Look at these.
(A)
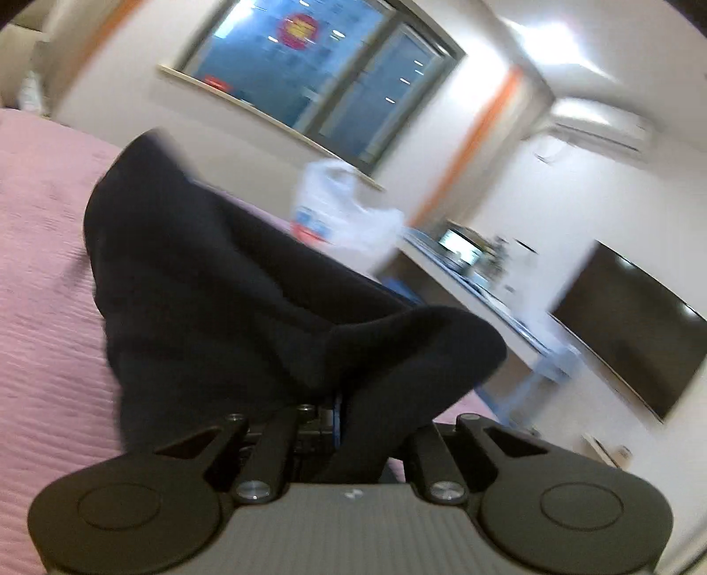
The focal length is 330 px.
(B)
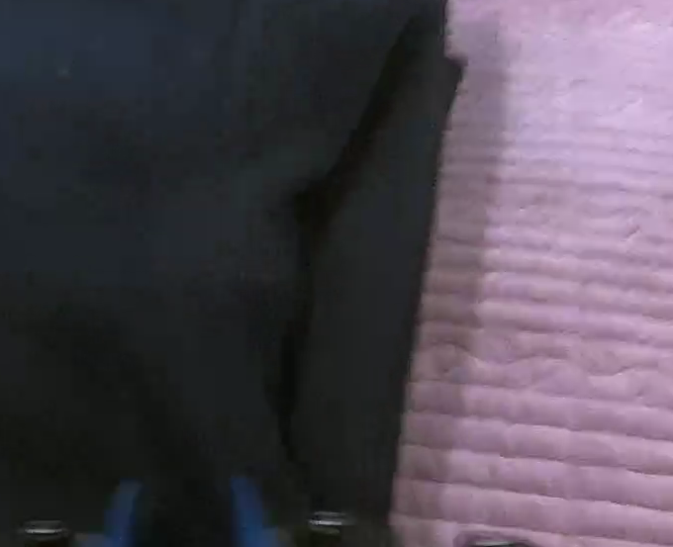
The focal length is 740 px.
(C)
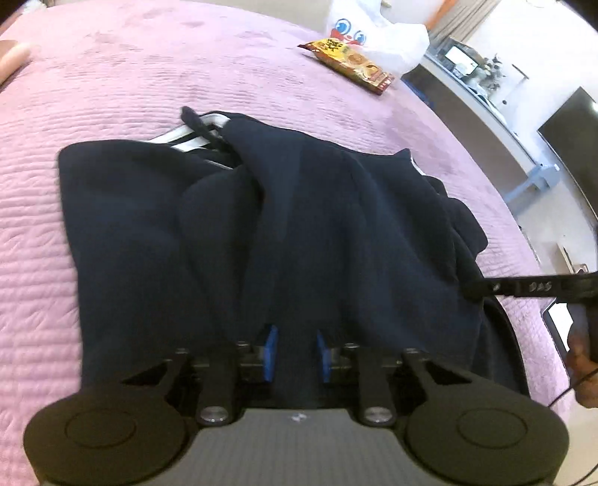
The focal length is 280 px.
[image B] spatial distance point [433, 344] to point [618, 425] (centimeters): 7
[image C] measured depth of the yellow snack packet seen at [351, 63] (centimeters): 55
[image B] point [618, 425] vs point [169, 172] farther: point [618, 425]
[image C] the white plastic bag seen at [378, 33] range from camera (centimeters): 72
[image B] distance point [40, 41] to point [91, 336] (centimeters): 10
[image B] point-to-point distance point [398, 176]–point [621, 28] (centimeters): 21
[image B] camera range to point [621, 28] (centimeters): 34
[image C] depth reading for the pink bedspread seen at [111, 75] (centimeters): 25
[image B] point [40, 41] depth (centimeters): 20
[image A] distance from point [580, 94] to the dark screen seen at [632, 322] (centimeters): 182
